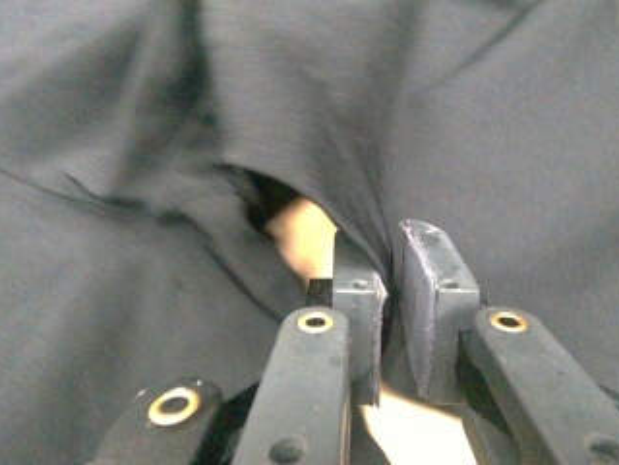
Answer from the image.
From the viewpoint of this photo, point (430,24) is 165 millimetres away.
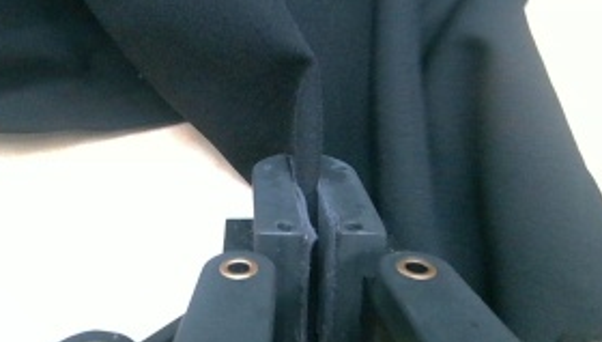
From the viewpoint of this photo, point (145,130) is 120 millimetres away.
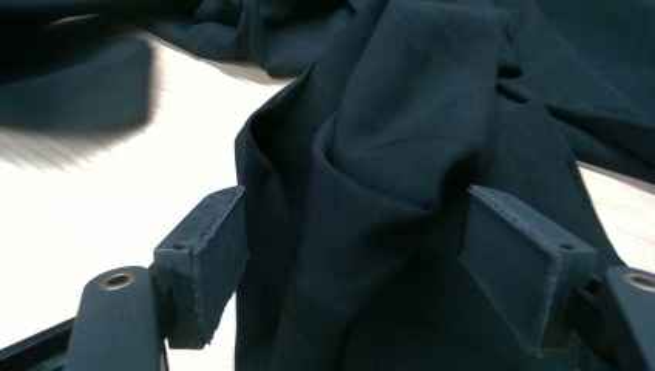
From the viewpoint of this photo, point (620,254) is 129 millimetres away.
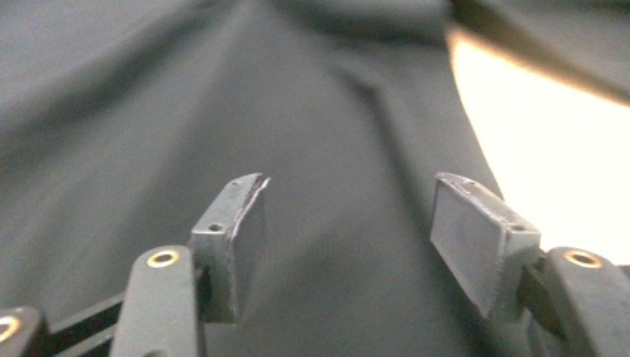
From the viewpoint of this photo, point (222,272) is 72 millimetres away.
